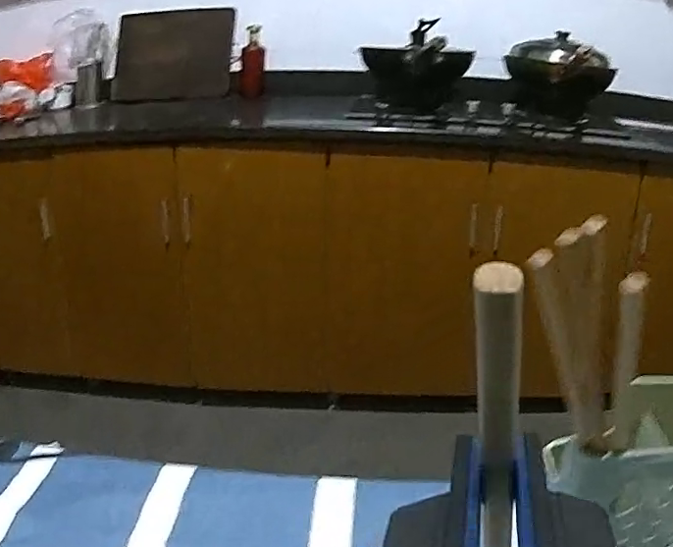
I'd like to know the distance between pixel (242, 323) and pixel (434, 376). Measure in m.
Answer:
0.53 m
How do pixel (484, 108) and pixel (523, 478) compare, which is closer to the camera?
Answer:
pixel (523, 478)
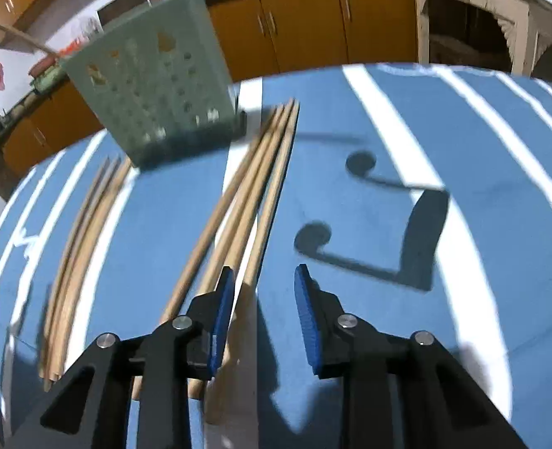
I'd like to know the distance between pixel (106, 270) and pixel (380, 137). Measure in m.
Answer:
0.25 m
How do pixel (187, 265) and pixel (380, 137) compare, which is closer to the camera?
Answer:
pixel (187, 265)
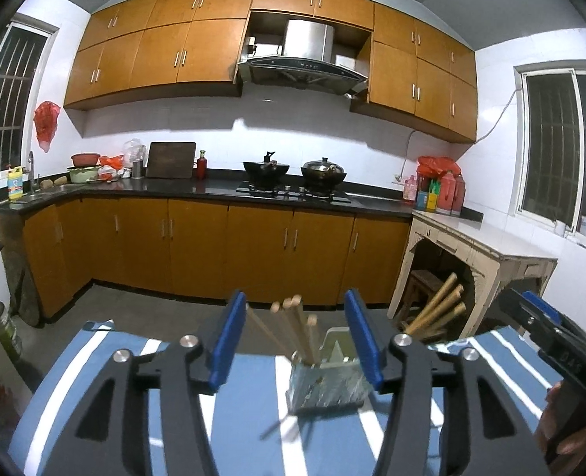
I'd like to know the distance between pixel (465, 273) and pixel (250, 116). Measure in m.
Answer:
1.96 m
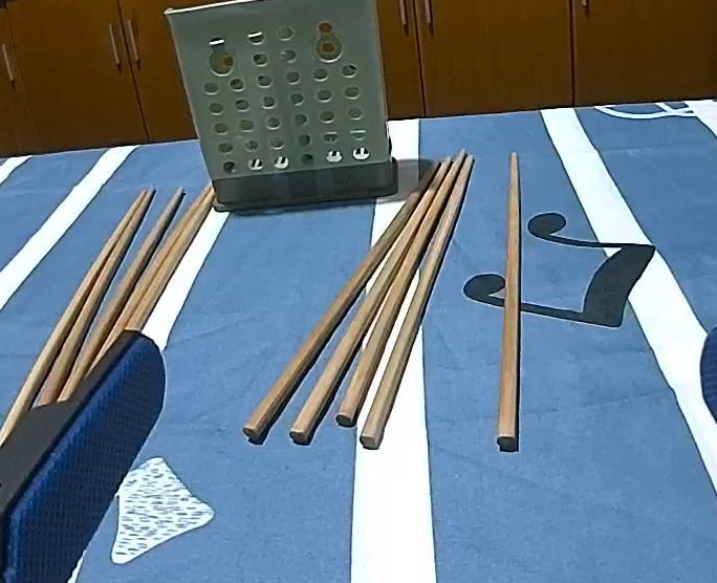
I'd like to know the distance between pixel (167, 86) and pixel (394, 46). Measure in m.
Answer:
0.61 m
